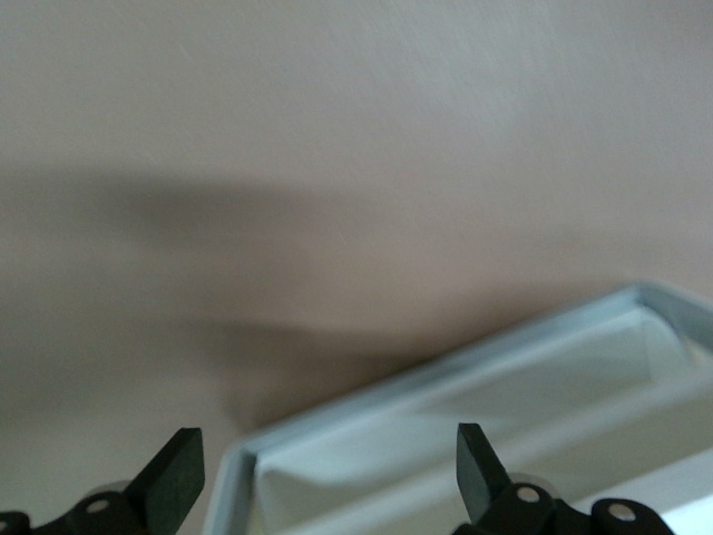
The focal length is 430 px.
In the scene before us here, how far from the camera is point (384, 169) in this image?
0.749 feet

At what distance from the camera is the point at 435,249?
246 mm

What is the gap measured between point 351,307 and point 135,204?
5.05 inches

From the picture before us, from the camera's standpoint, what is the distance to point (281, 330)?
256mm

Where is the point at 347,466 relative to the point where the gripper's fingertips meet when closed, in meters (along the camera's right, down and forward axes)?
(0.002, 0.055, 0.096)

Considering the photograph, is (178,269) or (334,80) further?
(178,269)

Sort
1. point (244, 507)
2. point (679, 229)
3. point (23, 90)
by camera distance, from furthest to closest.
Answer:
1. point (679, 229)
2. point (244, 507)
3. point (23, 90)

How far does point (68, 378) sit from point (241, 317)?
0.110 m

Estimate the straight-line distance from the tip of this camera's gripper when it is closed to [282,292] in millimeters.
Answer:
103

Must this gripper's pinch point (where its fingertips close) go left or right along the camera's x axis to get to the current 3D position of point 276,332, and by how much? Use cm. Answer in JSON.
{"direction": "left", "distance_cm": 3.9}

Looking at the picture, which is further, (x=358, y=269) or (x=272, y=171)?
(x=358, y=269)

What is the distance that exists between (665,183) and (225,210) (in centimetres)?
24.7

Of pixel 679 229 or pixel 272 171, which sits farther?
pixel 679 229

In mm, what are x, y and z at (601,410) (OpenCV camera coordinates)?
(112, 65, 200)

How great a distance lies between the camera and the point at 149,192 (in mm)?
221

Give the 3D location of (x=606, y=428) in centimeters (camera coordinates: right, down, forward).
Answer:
(10.9, 6.9, 19.0)

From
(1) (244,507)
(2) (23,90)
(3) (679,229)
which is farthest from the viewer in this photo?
(3) (679,229)

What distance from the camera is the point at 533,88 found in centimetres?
22.0

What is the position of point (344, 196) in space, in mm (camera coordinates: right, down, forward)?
(-8, -40, 231)

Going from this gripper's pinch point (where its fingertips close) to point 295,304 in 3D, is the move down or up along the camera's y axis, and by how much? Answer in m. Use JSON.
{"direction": "up", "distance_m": 0.043}

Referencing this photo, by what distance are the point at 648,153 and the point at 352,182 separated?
16.6cm

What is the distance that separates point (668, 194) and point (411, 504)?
0.223 m

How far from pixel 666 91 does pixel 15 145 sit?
1.089ft

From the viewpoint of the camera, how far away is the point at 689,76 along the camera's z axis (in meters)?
0.225

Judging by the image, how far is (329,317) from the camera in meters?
0.255

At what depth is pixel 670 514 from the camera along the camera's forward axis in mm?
138

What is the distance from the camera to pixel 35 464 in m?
0.273
